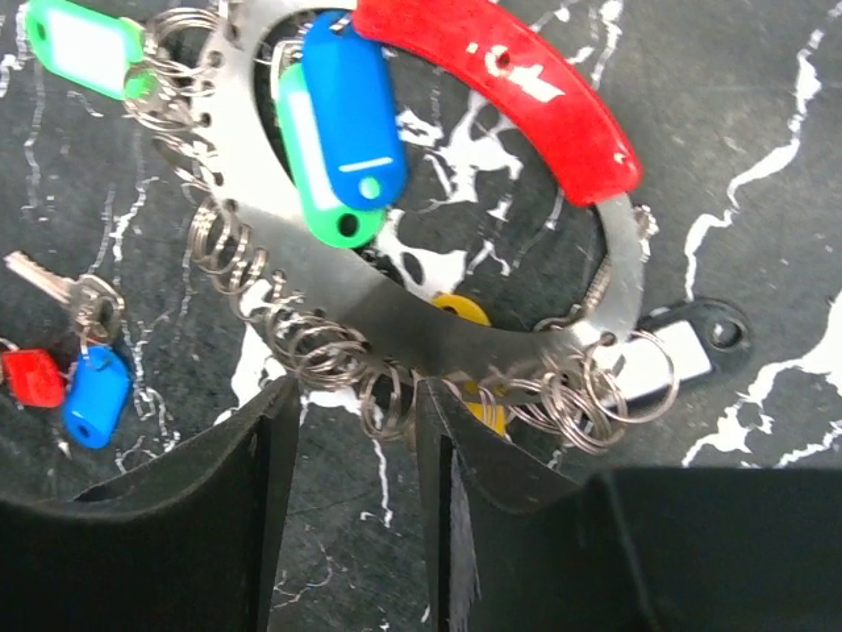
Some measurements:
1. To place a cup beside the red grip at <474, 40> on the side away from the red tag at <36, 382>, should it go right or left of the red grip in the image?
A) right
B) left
A) right
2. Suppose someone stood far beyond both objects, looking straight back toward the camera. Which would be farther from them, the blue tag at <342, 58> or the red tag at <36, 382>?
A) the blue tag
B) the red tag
A) the blue tag
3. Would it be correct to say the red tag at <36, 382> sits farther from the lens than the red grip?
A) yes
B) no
A) yes
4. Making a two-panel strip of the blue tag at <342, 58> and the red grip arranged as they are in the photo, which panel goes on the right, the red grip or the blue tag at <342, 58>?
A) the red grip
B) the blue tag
A) the red grip
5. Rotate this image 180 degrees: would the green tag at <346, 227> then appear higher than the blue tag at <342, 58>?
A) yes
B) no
A) yes
